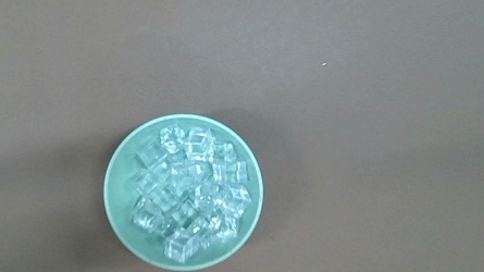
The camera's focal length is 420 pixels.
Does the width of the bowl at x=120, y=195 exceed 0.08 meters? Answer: Yes
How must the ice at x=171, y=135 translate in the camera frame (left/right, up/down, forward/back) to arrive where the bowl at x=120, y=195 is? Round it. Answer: 0.04 meters left, 0.05 meters down, 0.00 meters back
